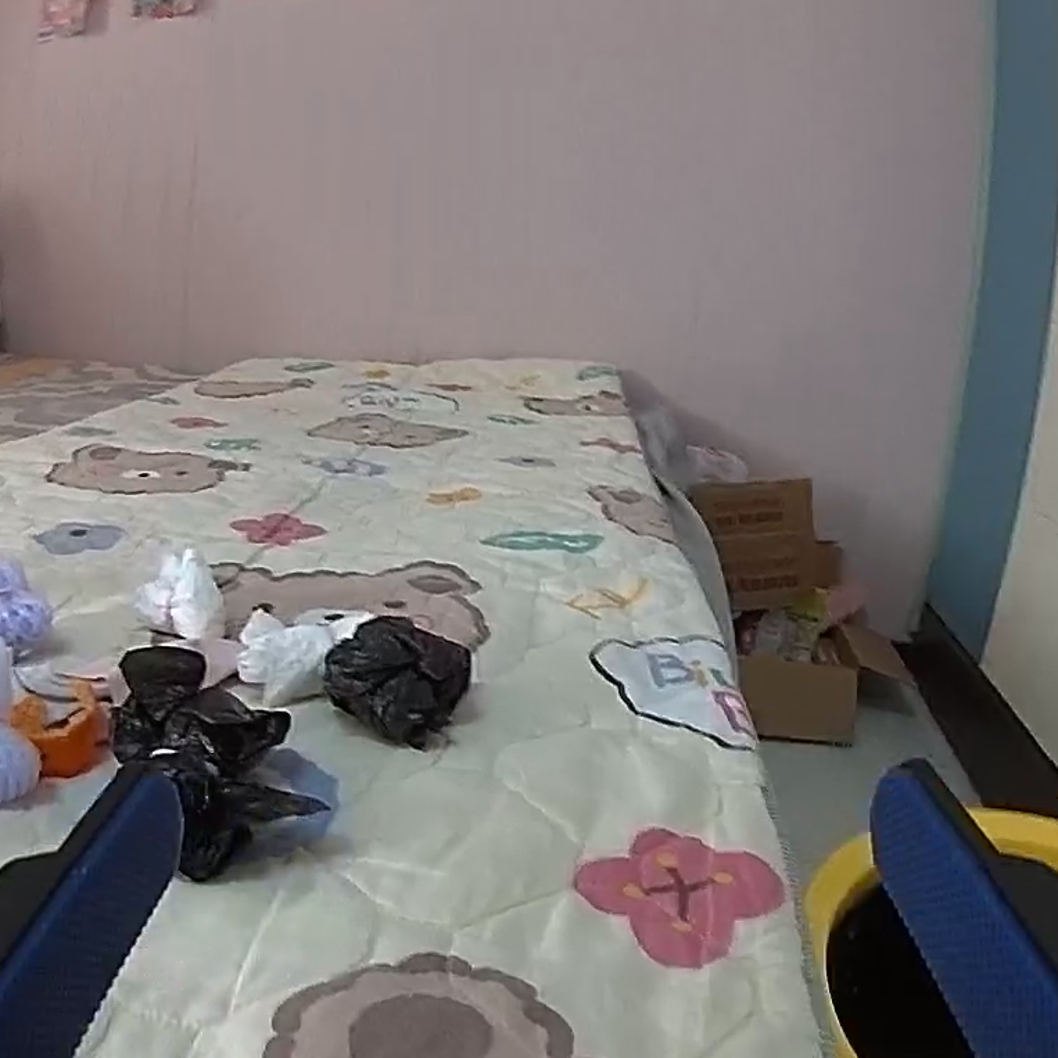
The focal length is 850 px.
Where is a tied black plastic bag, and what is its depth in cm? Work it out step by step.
Position in the image: (397, 677)
Opposite edges: (366, 724), (422, 630)
Size in the image = √((422 - 366)² + (724 - 630)²) = 109 px
Real size ≈ 5.2 cm
Depth = focal length · real size / size in the image = 850 · 5.2 / 109 = 40.6 cm
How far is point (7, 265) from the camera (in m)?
1.937
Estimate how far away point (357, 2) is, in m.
1.662
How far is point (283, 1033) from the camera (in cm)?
21.1
